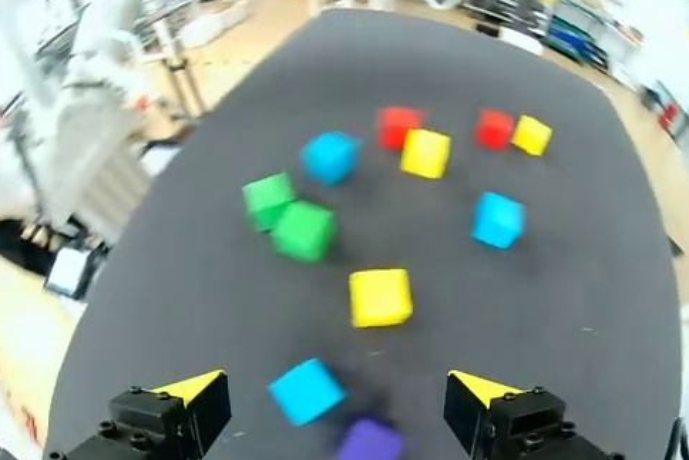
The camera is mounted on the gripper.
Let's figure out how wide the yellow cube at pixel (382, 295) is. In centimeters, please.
Probably around 3.7 cm.
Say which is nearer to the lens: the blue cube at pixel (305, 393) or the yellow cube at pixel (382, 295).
Going with the blue cube.
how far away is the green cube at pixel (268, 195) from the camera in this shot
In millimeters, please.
About 222 mm.
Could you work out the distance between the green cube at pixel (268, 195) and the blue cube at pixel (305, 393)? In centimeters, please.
It's about 14.6 cm.
